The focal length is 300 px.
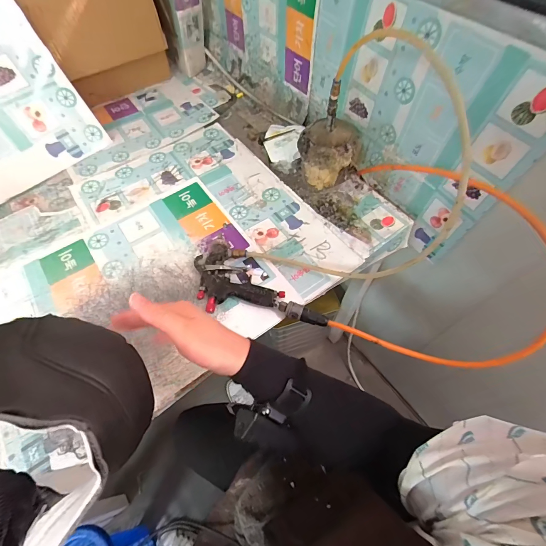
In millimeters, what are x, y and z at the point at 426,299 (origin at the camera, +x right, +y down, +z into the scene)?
(395, 69, 784)

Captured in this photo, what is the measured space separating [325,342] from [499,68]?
1.032 m

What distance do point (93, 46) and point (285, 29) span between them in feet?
1.539

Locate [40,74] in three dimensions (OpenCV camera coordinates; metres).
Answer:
(-0.510, -0.434, 0.667)

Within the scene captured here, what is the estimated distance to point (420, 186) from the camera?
599mm

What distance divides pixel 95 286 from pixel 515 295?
76.6 centimetres

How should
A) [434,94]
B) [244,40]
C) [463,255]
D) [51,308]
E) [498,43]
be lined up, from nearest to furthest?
[498,43] → [434,94] → [51,308] → [463,255] → [244,40]

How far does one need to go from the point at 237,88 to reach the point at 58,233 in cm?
62.2

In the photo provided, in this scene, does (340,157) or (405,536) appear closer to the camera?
(405,536)

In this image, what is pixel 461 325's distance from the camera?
74.5cm

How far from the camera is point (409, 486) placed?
0.292 m

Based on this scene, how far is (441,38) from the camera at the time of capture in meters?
0.437

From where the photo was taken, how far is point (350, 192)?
2.152ft

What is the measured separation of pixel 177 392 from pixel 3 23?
31.69 inches

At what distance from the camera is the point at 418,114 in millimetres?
519

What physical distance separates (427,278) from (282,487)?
0.548 m

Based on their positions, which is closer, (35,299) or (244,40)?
(35,299)

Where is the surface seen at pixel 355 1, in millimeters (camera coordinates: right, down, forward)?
(137, -453, 509)

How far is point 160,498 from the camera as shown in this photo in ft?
3.362

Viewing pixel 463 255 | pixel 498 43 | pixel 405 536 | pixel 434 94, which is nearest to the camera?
pixel 405 536

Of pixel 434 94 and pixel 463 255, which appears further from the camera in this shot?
pixel 463 255

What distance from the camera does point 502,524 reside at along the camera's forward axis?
0.206 meters

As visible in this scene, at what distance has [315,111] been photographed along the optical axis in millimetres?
719
